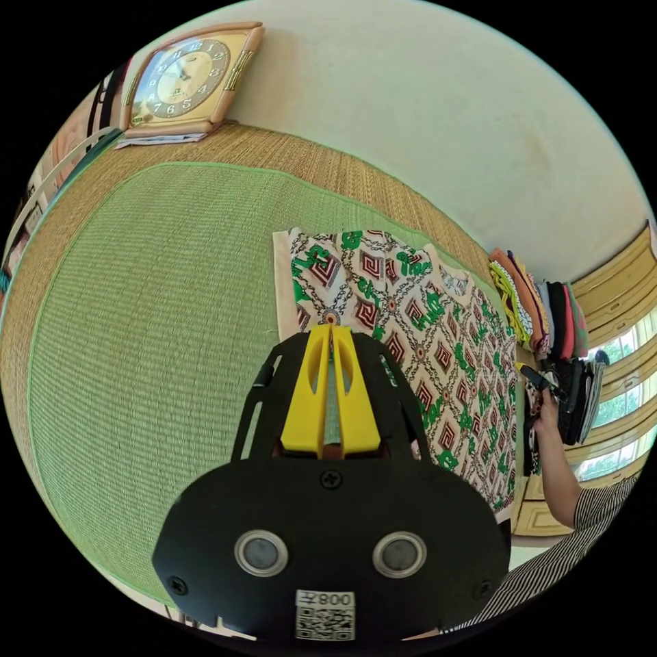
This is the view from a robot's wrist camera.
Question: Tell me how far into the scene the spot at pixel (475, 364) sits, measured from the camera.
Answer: Around 15 in.

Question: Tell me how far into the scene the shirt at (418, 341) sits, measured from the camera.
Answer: Around 12 in.

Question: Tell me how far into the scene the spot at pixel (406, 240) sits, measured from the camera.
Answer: Around 15 in.

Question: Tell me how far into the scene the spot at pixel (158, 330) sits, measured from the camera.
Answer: Around 6 in.

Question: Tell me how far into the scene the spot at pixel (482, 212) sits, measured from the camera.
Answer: Around 21 in.

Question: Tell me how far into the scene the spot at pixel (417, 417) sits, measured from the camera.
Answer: Around 3 in.

